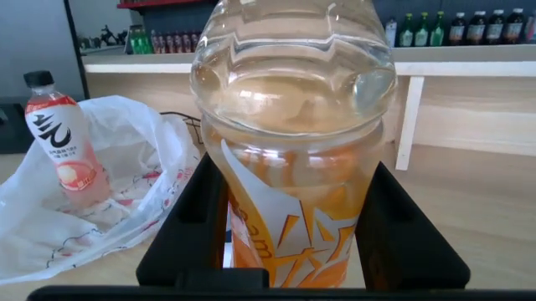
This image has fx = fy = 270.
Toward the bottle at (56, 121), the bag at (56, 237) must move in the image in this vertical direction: up.
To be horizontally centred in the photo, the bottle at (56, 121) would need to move right.
